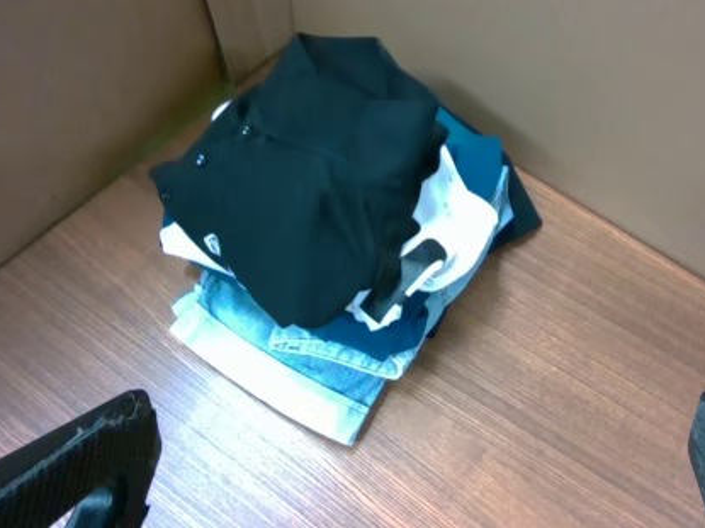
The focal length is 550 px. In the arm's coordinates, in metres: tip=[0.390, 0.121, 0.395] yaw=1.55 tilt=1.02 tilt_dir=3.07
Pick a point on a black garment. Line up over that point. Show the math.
Black garment: pixel (289, 190)
Spot straight below the gripper: below the image
Gap right in the image ≈ -0.079 m
Gap up in the image ≈ 0.202 m
Image right, in the arm's axes = (cos(yaw), sin(yaw)) = (cos(1.55), sin(1.55)) = (0.021, 1.000)
Image up, in the arm's axes = (-sin(yaw), cos(yaw)) = (-1.000, 0.021)
Move = gap right × image right + gap up × image up = -0.079 × (0.021, 1.000) + 0.202 × (-1.000, 0.021) = (-0.204, -0.075) m
Target = tip + move = (0.390, 0.121) + (-0.204, -0.075) = (0.186, 0.046) m
Distance to move = √((-0.204)² + (-0.075)²) = 0.217 m
Lined up already (within 0.02 m)? 0.217 ≥ 0.02, so no
